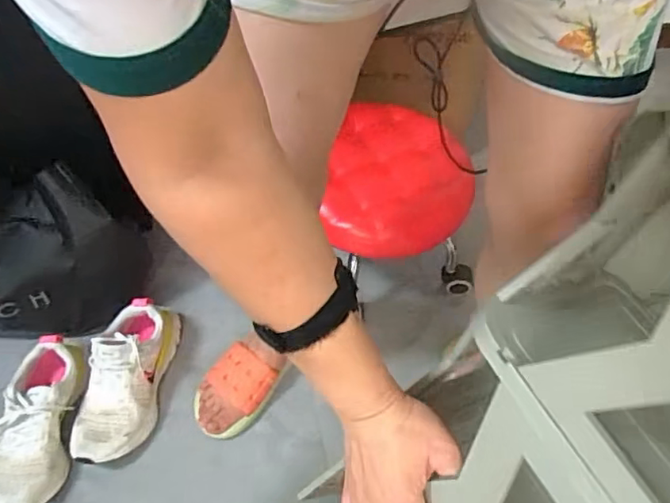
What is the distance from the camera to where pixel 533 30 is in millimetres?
480

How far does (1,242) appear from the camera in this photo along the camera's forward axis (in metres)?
0.874

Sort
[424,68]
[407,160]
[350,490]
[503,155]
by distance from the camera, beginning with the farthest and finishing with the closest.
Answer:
1. [407,160]
2. [424,68]
3. [503,155]
4. [350,490]

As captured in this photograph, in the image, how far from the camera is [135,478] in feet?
2.867

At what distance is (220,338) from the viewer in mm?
1003

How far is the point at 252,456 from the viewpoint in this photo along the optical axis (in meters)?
0.890

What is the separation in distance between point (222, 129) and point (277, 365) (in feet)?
2.204

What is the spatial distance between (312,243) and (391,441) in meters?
0.158

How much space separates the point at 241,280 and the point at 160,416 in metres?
0.674

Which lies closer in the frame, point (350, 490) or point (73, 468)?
point (350, 490)

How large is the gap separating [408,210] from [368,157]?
0.114m

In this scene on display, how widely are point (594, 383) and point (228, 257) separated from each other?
21.8cm

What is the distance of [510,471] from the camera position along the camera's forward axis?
36.4 cm

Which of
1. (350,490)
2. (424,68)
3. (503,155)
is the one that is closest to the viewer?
(350,490)

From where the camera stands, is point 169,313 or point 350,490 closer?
point 350,490

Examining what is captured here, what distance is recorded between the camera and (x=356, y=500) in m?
0.428

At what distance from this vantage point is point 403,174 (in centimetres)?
94.2

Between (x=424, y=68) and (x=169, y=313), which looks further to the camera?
(x=169, y=313)

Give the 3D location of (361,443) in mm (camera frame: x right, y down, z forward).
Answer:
(21, 142, 422)

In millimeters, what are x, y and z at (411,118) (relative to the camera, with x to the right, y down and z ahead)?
(136, -234, 1001)

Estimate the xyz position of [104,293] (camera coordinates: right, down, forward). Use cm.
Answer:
(-38.0, 6.9, 98.1)

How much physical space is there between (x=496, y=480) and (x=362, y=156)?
0.650 metres

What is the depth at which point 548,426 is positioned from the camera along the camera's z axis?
1.130 feet
